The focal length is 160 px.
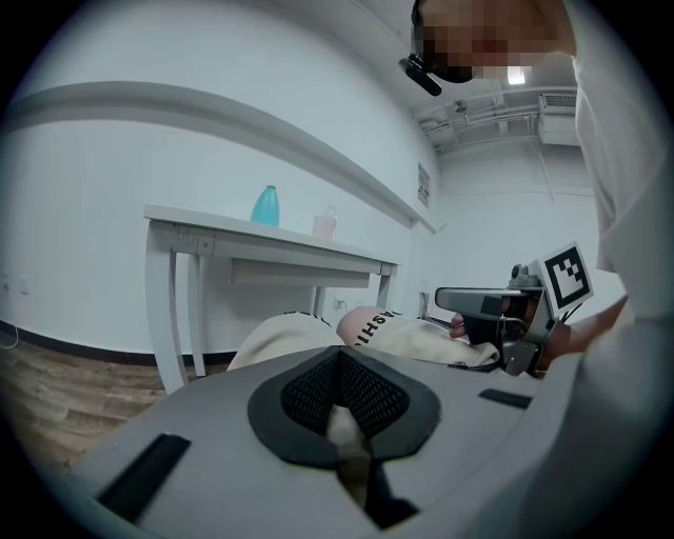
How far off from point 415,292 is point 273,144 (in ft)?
7.719

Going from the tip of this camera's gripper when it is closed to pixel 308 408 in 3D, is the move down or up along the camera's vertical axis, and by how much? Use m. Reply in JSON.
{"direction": "down", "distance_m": 0.022}

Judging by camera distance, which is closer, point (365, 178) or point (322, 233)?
point (322, 233)

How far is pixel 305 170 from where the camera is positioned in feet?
3.241

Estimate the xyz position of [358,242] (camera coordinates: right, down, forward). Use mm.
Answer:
(174, -244, 1393)

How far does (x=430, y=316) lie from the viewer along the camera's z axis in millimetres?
2363

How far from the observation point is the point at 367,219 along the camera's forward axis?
1.430m

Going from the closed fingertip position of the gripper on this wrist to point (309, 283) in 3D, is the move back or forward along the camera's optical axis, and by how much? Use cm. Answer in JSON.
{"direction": "forward", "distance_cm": 37.8}

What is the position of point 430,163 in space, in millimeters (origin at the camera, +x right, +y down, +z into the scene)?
(1456, -1705, 2065)

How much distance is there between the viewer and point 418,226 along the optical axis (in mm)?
2006

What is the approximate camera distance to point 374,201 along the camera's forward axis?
1473mm

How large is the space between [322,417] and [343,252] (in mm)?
405

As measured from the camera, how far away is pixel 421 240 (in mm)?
2123

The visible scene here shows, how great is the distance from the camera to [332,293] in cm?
124.0

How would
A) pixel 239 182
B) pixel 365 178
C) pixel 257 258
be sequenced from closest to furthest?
pixel 257 258 < pixel 239 182 < pixel 365 178

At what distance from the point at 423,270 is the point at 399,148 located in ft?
5.661

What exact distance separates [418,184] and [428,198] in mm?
390

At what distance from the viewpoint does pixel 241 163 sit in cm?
72.6

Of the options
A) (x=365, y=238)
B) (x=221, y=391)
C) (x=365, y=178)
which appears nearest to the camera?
(x=221, y=391)

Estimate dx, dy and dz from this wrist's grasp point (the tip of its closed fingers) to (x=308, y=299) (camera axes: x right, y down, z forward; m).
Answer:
(-0.230, 0.158, 1.008)

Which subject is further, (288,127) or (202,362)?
(288,127)

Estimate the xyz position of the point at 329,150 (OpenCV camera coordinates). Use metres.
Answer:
(-0.068, -0.828, 0.943)

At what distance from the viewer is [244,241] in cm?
30.5

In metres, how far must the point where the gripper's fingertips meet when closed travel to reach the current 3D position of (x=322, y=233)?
0.478

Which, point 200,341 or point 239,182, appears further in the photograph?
point 239,182

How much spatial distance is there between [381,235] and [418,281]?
1.124 metres

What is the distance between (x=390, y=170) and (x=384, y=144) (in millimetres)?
266
